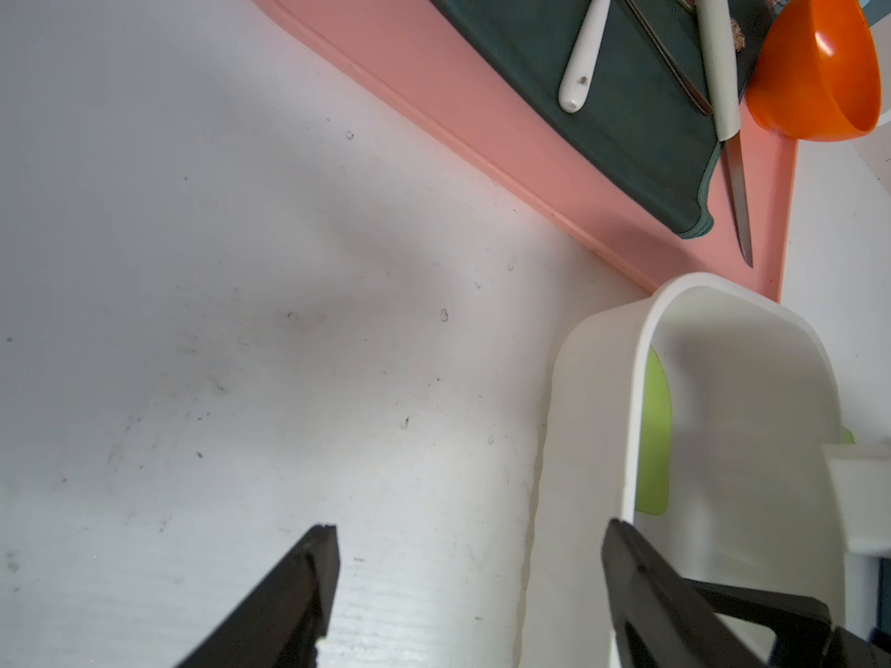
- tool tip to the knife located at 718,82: 328 mm.
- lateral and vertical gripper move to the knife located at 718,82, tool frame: 177 mm to the right, 113 mm up.
